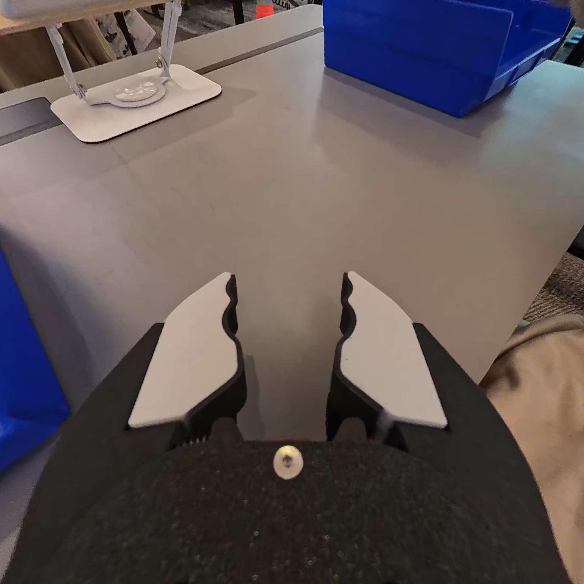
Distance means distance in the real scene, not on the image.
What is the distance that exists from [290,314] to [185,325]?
113mm

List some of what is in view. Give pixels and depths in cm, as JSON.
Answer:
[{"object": "blue box", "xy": [411, 57], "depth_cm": 33.4}, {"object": "beige sleeve", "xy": [543, 411], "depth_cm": 22.8}, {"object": "grey table", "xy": [284, 189], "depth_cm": 27.3}]

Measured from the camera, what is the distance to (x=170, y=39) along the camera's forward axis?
0.36 meters

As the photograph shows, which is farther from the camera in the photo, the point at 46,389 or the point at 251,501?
the point at 46,389

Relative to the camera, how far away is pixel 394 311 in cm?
9.6

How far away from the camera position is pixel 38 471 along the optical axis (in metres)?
0.15

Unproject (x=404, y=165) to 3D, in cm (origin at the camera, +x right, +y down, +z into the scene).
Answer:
(13.3, -15.1, 29.1)

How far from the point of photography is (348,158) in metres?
0.30

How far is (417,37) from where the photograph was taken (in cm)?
31.4

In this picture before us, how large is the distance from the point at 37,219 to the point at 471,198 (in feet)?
1.50

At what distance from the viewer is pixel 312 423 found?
156 millimetres

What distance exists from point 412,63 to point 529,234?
28.8cm

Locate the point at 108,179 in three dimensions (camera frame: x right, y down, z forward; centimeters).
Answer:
(-21.6, -13.2, 28.7)

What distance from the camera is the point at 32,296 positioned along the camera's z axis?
208mm

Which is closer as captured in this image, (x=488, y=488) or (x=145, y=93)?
(x=488, y=488)

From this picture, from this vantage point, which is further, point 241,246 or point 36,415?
point 241,246

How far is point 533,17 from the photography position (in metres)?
0.36

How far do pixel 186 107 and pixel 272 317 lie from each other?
1.220ft
